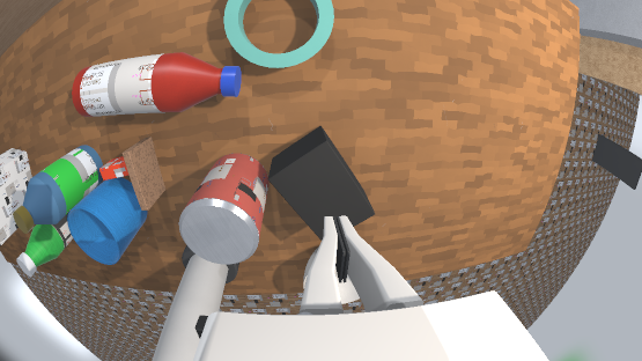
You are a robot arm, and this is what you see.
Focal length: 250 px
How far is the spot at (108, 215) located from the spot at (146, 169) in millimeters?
76 mm
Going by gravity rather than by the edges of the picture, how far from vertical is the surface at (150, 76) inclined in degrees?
72°
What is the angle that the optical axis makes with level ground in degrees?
63°
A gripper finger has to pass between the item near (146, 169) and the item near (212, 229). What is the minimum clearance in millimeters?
70 mm
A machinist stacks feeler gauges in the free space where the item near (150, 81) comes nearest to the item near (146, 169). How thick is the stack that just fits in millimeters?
37 mm
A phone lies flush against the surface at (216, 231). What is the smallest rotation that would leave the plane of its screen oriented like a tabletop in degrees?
0°
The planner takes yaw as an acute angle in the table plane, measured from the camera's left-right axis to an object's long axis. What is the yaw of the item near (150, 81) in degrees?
8°
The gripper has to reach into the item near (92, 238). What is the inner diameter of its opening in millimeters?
90 mm
